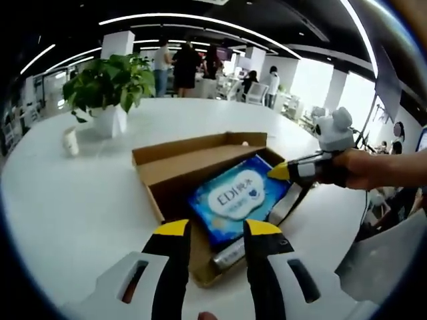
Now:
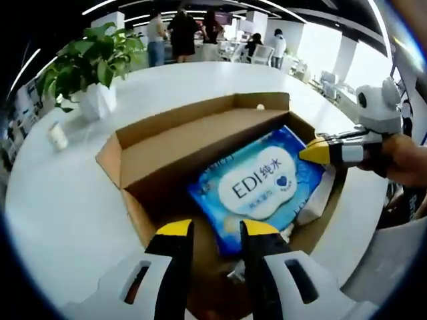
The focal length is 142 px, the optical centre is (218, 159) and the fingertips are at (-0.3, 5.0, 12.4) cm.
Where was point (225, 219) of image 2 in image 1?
[213, 219]
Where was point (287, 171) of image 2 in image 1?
[257, 186]
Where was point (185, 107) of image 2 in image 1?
[188, 140]
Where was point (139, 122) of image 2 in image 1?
[153, 146]
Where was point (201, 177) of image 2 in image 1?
[196, 191]
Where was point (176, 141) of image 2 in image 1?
[183, 163]
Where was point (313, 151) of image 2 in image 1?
[276, 171]
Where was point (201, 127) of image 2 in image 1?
[201, 156]
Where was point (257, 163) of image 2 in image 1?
[234, 181]
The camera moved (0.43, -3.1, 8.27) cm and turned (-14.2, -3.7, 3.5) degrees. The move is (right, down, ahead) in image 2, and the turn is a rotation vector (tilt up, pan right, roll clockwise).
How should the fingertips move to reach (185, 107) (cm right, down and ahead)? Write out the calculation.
Match in image 1: (188, 140)
Lens distortion: small
Without the rotation = (188, 140) rotated by (14.2, 3.7, -3.5) degrees = (194, 104)
Disparity in x = 194 - 185 = 9 px, too small to triangulate
Estimated depth ≈ 27.1 cm
Right of the camera ≈ -6.8 cm
Down from the camera ≈ -10.6 cm
From the fingertips = (right, down, depth) - fingertips = (-6.8, -10.6, 27.1) - (-0.3, 5.0, 12.4) = (-6.5, -15.6, 14.7) cm
Would the fingertips close on that exact spot? no
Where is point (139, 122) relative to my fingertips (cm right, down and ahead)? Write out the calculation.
Match in image 1: (153, 146)
Lens distortion: too large to triangulate
Estimated depth ≈ 22.6 cm
Right of the camera ≈ -14.5 cm
Down from the camera ≈ -6.8 cm
From the fingertips = (right, down, depth) - fingertips = (-14.5, -6.8, 22.6) - (-0.3, 5.0, 12.4) = (-14.2, -11.8, 10.2) cm
Would the fingertips close on that exact spot? no
